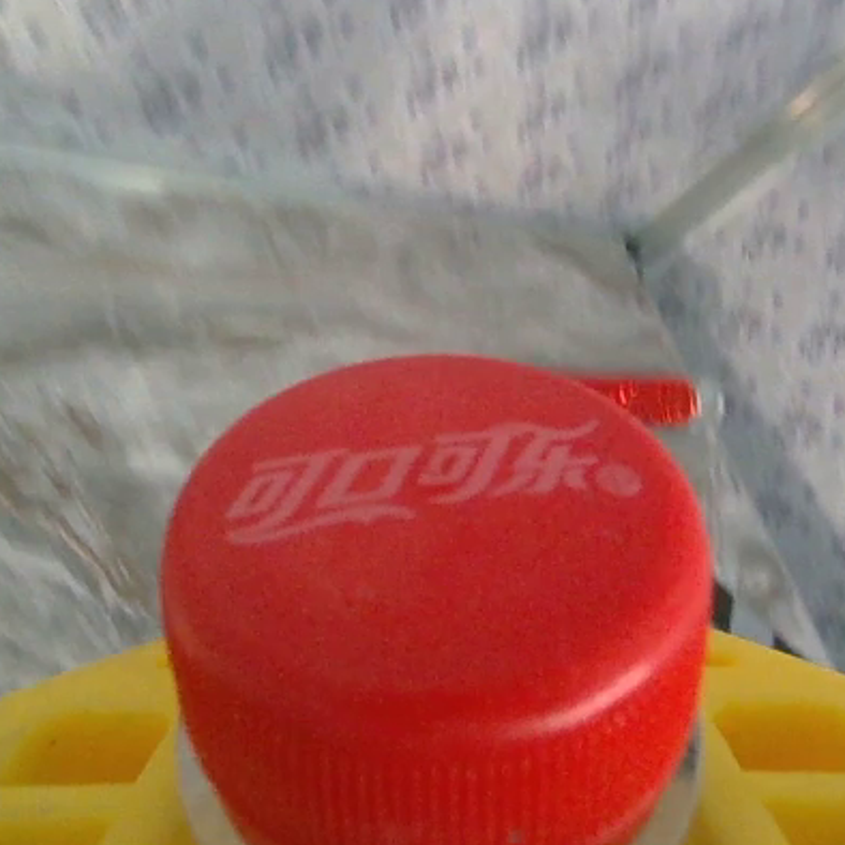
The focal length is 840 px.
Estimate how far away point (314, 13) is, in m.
0.522
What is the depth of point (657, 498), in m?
0.061
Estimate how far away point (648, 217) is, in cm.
89.1
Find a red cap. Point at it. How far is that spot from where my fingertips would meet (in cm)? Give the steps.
Where the fingertips would meet: at (436, 663), depth ~ 9.3 cm
Red cap: at (436, 569), depth ~ 5.6 cm
Ahead = object depth - fingertip depth = 5.6 - 9.3 = -3.7 cm
Right of the fingertips ~ -0.1 cm
Down from the fingertips ~ -2.0 cm
Total distance = sqrt(ahead**2 + right**2 + down**2) = sqrt((-3.7)**2 + (-0.1)**2 + (-2.0)**2) = 4.2 cm
